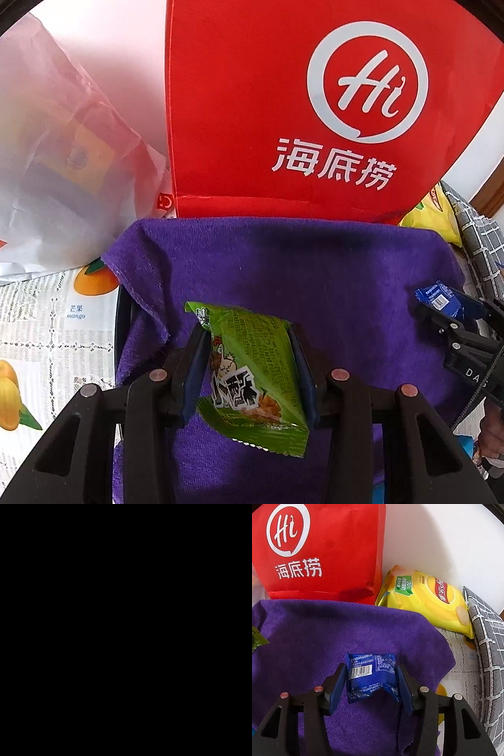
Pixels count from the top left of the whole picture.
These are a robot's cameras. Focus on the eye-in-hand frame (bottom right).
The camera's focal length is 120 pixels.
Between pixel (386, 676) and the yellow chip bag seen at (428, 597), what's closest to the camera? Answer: pixel (386, 676)
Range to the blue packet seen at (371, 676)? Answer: approx. 0.098 meters
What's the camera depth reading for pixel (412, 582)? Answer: approx. 0.174 meters
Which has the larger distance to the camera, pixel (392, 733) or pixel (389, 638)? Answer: pixel (389, 638)
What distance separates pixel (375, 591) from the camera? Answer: approx. 0.155 meters
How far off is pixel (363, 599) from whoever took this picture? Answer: approx. 0.155 meters
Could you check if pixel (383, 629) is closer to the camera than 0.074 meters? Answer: no
